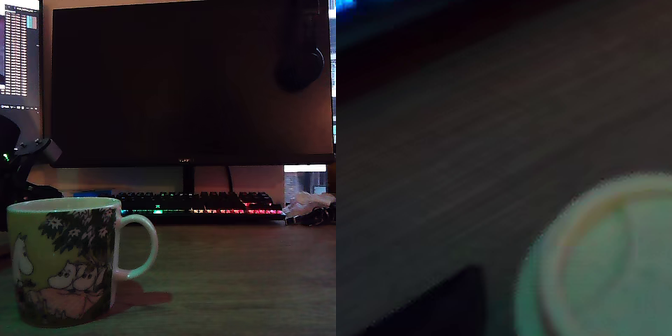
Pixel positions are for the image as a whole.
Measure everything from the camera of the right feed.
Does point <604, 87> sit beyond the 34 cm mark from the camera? no
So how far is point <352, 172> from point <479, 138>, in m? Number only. 0.03
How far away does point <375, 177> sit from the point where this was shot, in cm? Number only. 17
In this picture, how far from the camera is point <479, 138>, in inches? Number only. 7
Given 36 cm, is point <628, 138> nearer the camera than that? yes
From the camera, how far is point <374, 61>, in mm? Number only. 192
